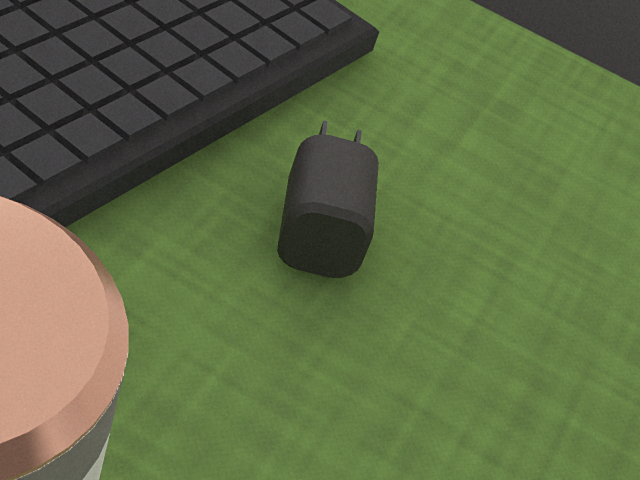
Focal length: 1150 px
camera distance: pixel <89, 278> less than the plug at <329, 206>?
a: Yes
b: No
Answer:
a: Yes
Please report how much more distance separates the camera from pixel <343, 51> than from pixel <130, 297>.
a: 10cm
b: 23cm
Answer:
a: 10cm
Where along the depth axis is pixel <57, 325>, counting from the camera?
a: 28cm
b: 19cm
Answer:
b: 19cm
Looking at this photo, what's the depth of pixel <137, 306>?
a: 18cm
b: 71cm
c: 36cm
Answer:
c: 36cm
